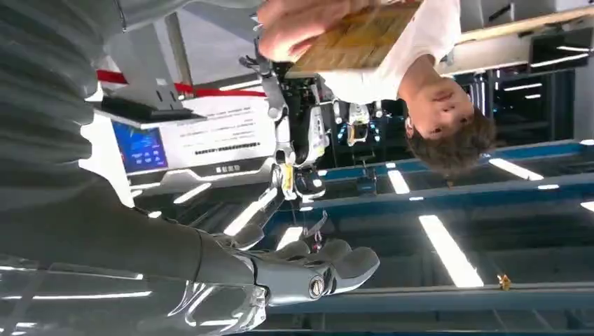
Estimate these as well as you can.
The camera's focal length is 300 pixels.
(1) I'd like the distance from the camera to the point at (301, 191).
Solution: around 202 centimetres
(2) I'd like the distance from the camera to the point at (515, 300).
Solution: around 204 centimetres
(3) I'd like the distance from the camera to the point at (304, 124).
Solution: around 192 centimetres
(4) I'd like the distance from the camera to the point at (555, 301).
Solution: around 198 centimetres
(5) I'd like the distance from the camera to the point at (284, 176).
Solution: around 196 centimetres
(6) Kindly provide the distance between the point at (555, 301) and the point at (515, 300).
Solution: around 23 centimetres
